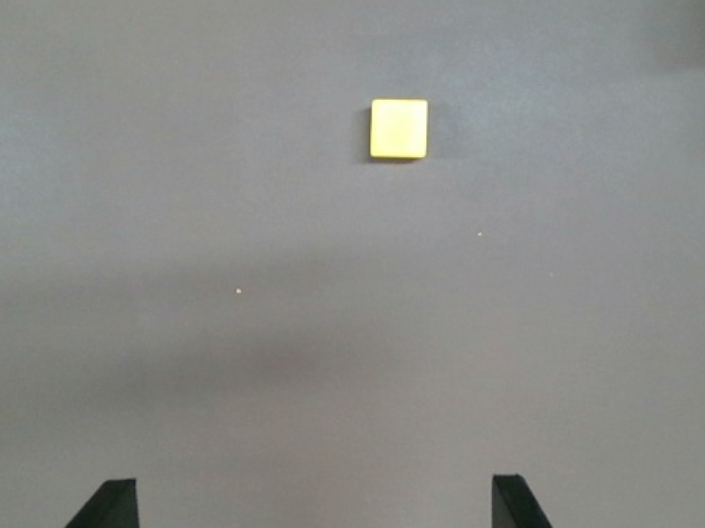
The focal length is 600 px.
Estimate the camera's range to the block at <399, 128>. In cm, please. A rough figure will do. 53 cm
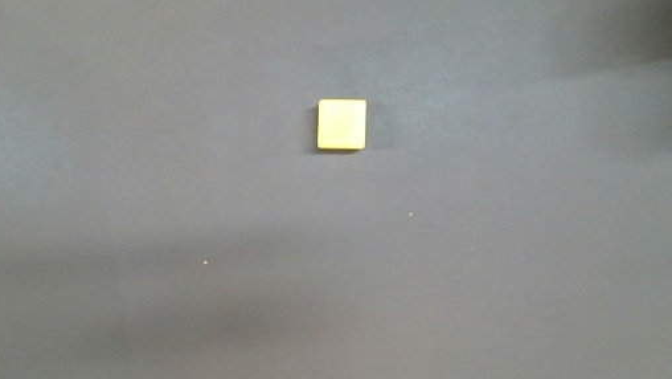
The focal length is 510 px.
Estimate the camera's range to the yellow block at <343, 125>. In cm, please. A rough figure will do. 53 cm
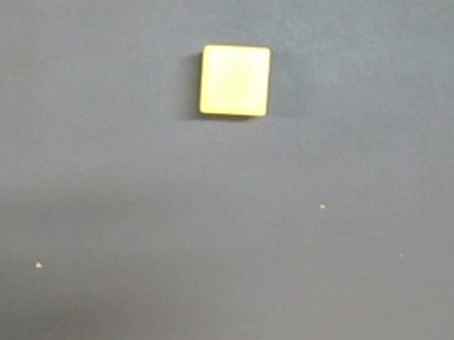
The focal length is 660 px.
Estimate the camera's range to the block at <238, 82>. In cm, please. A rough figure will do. 49 cm
